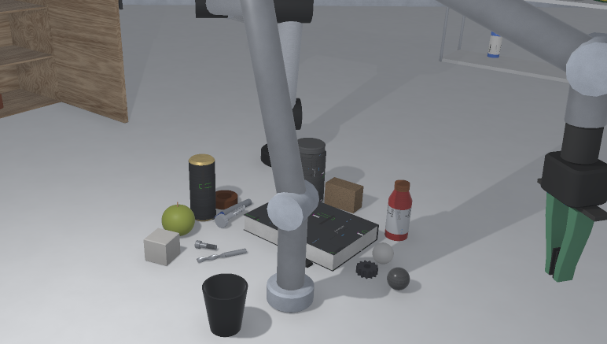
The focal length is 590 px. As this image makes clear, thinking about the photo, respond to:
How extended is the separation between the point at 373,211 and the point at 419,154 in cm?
38.0

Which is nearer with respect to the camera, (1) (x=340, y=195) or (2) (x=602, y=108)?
(2) (x=602, y=108)

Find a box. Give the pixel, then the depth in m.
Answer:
[343, 194], 1.292 m

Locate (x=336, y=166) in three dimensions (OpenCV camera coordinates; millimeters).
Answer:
(84, -14, 1529)

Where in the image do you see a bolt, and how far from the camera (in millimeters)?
(224,219), 1199 millimeters

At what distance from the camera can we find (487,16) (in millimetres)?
695

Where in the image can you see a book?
(324,234)

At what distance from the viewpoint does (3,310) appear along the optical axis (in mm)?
941

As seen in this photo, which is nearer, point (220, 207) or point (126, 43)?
point (220, 207)

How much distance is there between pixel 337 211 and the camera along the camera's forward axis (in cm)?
122.6

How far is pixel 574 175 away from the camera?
2.312 ft

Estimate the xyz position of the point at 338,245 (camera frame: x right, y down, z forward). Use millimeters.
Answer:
(65, 136, 1103)

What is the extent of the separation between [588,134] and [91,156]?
1205 millimetres

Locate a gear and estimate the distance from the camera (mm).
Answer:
(366,269), 1071 mm

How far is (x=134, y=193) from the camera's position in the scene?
4.399 ft

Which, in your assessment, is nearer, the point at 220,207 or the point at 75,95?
the point at 220,207

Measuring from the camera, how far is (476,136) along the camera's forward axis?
1778mm

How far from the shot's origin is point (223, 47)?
2.738 meters

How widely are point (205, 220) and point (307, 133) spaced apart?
59.5 cm

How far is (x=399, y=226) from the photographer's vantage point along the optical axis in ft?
3.877

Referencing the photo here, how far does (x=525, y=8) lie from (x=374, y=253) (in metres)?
0.552
